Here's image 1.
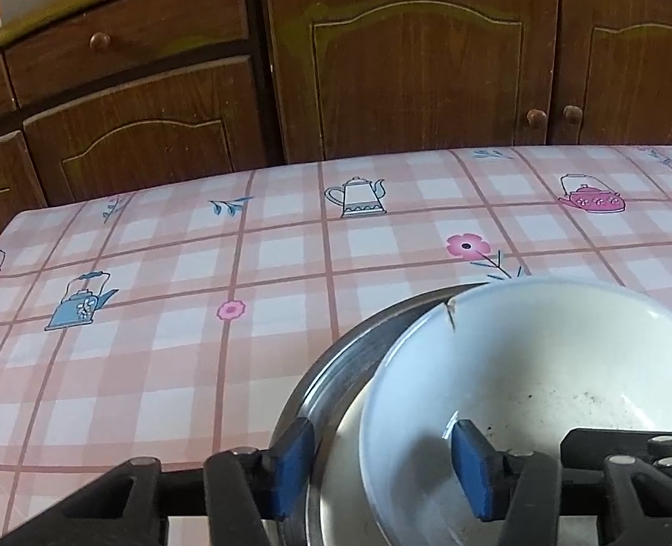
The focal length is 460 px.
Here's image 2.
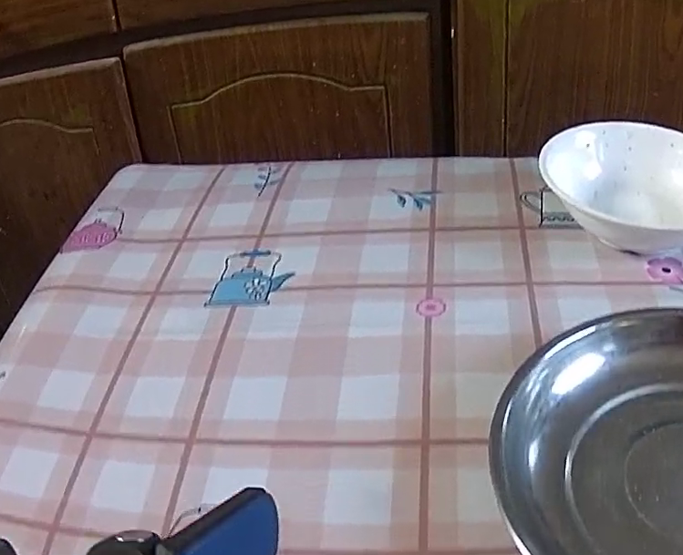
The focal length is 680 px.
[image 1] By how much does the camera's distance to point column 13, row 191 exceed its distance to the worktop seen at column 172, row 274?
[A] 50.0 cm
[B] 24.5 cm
B
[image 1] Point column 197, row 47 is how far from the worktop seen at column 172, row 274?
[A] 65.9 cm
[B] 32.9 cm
B
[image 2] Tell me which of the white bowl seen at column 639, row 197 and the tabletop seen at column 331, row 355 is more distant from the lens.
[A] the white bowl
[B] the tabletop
A
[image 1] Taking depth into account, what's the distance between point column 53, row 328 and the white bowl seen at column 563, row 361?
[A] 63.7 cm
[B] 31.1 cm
B
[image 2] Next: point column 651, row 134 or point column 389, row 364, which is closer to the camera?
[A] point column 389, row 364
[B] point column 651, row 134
A
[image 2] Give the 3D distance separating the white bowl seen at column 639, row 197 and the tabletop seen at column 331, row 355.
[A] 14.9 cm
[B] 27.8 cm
B
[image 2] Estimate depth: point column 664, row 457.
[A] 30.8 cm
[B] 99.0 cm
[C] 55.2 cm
A
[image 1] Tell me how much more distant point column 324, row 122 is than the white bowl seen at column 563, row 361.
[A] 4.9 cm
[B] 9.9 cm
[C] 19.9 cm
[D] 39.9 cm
D
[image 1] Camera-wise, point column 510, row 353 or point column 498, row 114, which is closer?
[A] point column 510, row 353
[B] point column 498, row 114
A
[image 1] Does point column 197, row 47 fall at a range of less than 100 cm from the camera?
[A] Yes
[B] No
A
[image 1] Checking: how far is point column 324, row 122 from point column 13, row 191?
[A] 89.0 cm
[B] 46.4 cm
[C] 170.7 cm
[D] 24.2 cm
B
